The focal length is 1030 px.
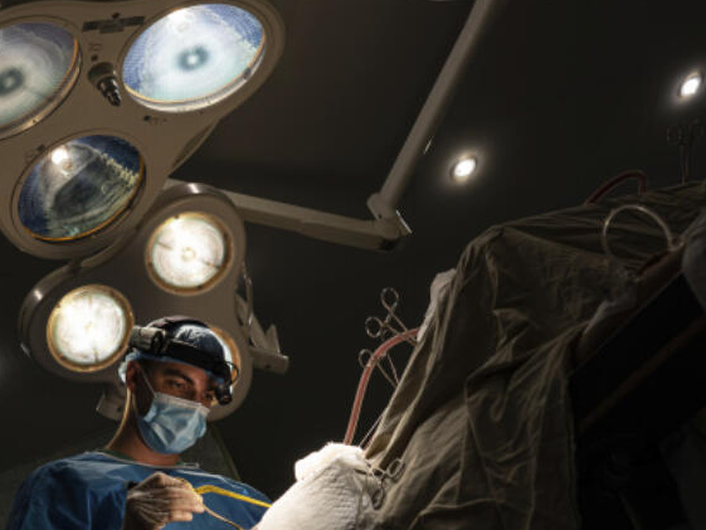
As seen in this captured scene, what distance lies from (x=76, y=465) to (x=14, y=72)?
1.16m

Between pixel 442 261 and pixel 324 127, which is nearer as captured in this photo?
pixel 324 127

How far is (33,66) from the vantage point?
2148mm

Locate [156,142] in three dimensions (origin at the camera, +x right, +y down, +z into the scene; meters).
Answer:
(-0.46, -0.28, 2.40)

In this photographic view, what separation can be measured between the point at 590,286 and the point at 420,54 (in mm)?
1435

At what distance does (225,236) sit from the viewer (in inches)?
109

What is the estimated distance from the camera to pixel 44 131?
87.5 inches

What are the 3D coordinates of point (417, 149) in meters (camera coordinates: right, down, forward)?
(0.18, -0.33, 3.04)

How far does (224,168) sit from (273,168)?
162 millimetres

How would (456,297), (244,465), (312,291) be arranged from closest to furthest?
(456,297)
(312,291)
(244,465)

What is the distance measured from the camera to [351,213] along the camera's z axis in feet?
11.8

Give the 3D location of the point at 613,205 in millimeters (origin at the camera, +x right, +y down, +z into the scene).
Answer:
(503, -113, 2100)

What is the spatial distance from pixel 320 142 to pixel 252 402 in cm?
125

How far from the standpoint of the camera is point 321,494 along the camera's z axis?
7.21ft

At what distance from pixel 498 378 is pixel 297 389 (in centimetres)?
232

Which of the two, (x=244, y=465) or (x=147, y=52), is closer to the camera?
(x=147, y=52)

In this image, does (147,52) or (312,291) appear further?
(312,291)

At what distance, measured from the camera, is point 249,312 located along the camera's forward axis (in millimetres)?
2961

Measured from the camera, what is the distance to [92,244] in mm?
2523

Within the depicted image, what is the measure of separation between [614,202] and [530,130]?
1519 millimetres

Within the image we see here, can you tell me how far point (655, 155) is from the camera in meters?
3.95

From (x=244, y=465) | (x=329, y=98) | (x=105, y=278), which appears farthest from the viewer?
(x=244, y=465)

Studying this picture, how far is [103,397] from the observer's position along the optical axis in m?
2.89
